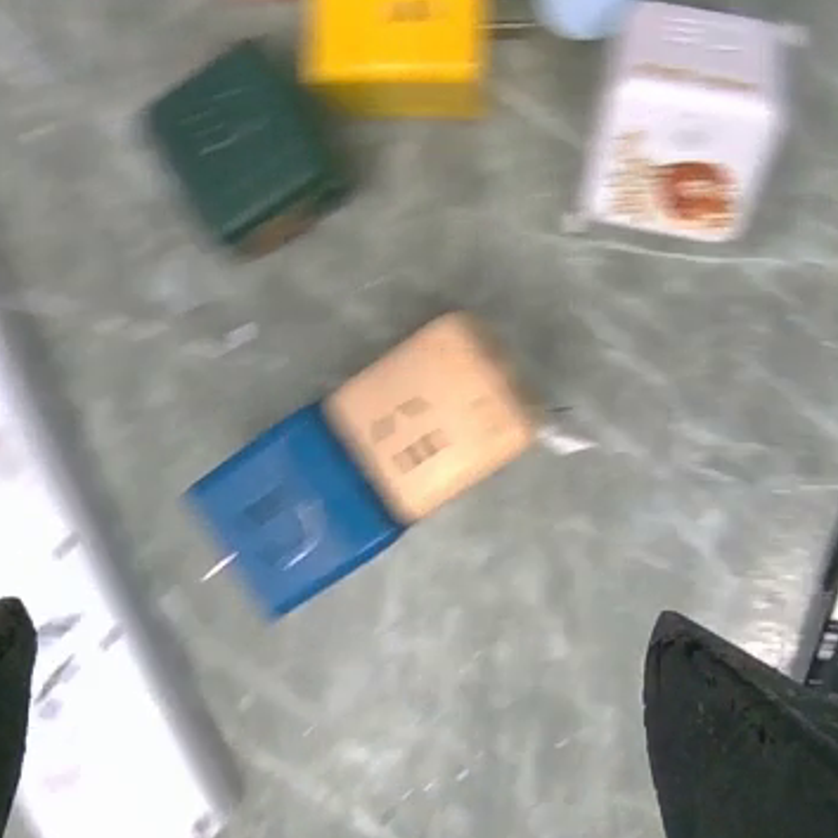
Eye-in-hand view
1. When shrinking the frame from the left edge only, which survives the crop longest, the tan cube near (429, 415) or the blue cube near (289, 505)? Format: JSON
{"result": "the tan cube"}
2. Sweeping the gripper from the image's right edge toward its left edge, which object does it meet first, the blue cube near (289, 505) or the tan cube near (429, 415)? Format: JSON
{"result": "the tan cube"}
